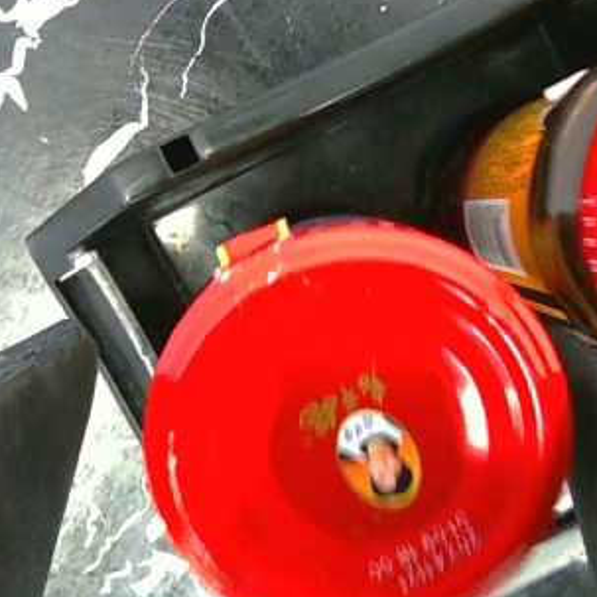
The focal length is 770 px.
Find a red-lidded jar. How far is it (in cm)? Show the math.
Position in the image: (359, 422)
Opposite edges: (174, 335), (537, 533)
Size in pixels = √((537 - 174)² + (533 - 335)²) = 413 px
Real size ≈ 5.9 cm
Depth = focal length · real size / size in pixels = 770 · 5.9 / 413 = 11.0 cm
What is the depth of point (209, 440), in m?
0.110
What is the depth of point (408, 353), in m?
0.111
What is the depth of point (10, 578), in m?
0.110
